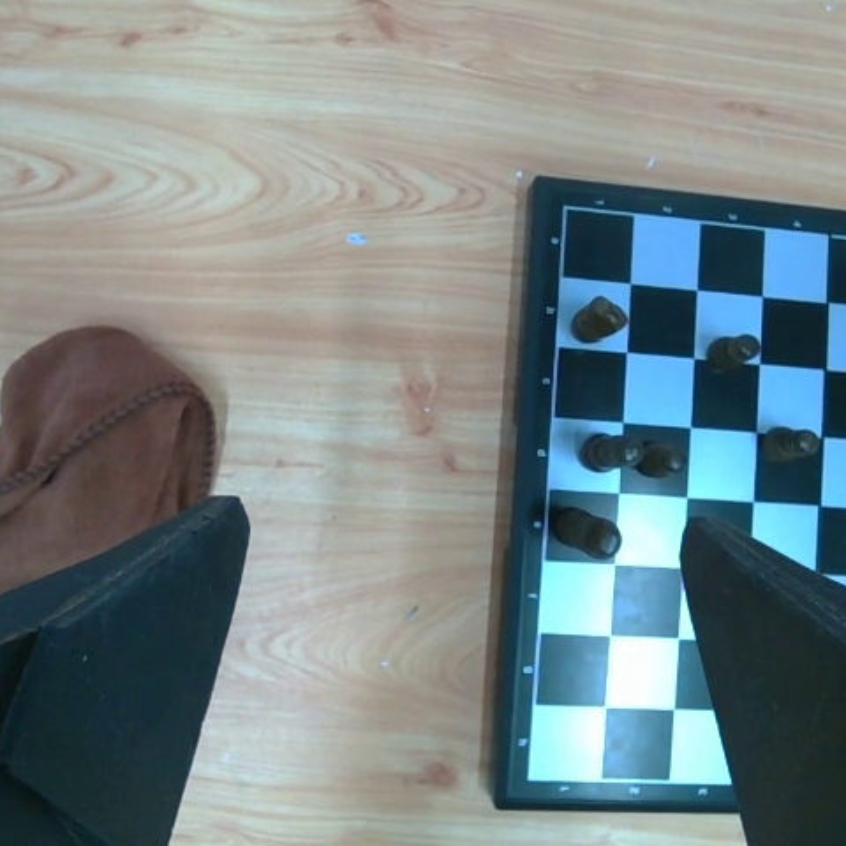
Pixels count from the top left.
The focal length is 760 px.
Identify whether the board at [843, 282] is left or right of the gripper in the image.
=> right
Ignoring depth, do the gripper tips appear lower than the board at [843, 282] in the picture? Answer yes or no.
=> yes
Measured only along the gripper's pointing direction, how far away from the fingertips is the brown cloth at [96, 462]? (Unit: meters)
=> approx. 0.093 m
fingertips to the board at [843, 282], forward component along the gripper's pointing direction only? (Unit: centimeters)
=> approx. 20.3 cm
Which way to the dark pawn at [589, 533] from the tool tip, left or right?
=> right
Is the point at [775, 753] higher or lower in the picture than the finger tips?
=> lower
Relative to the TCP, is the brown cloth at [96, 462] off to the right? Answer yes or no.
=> no
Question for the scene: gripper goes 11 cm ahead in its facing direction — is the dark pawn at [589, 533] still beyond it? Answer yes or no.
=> no
